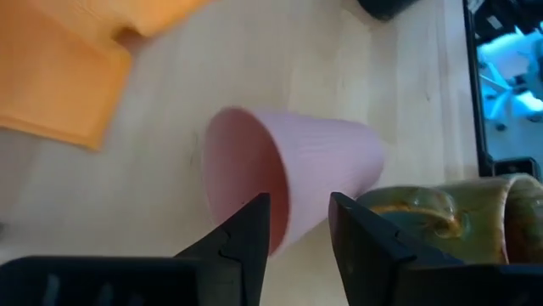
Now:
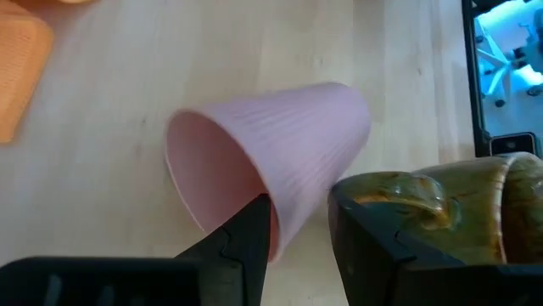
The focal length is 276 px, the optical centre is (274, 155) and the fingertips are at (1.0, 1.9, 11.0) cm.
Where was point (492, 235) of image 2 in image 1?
[497, 243]
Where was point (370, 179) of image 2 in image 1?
[394, 192]
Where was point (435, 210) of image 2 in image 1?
[449, 220]
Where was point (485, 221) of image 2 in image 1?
[491, 231]
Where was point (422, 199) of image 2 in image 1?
[437, 210]
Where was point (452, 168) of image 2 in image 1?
[462, 185]
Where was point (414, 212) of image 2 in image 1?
[430, 222]
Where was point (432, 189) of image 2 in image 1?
[446, 202]
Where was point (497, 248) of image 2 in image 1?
[501, 253]
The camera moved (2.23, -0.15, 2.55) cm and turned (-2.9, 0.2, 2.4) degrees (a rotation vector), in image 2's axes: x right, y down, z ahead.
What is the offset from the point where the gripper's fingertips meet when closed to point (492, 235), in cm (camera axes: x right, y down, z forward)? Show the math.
In image 1: (497, 243)
Lens distortion: small
Without the rotation = (497, 243) rotated by (2.9, -0.2, -2.4) degrees = (495, 218)
Parallax in y = 218 - 235 = -17 px
Pixels from centre = 218 - 155 = 63 px
Depth = (focal length · move down - pixels from centre · move ahead) / parallax = (276 · (-0.15) - 63 · 2.55) / (-17) = (-41.4 - 160.65) / (-17) = -202.05 / (-17) = 11.9 cm
Right of the camera ≈ 9.6 cm
Down from the camera ≈ 3.5 cm
From the fingertips = (right, down, depth) - fingertips = (9.6, 3.5, 11.9) - (1.0, 1.9, 11.0) = (8.6, 1.6, 0.9) cm
If I closed now, would that point be between the fingertips? no
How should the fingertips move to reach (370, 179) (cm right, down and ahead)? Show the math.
In image 1: (394, 192)
Lens distortion: small
Without the rotation = (394, 192) rotated by (2.9, -0.2, -2.4) degrees = (393, 173)
Parallax in x = 393 - 370 = 23 px
Pixels from centre = 393 - 274 = 119 px
Depth = (focal length · move right - pixels from centre · move ahead) / parallax = (276 · 2.23 - 119 · 2.55) / 23 = (615.48 - 303.45) / 23 = 312.03 / 23 = 13.6 cm
Right of the camera = (x - centre x) · depth / focal length = (370 - 274) · 13.6 / 276 = 4.7 cm
Down from the camera = (y - centre y) · depth / focal length = (179 - 155) · 13.6 / 276 = 1.2 cm
From the fingertips = (right, down, depth) - fingertips = (4.7, 1.2, 13.6) - (1.0, 1.9, 11.0) = (3.7, -0.7, 2.6) cm
If I closed now, would that point be between the fingertips? no
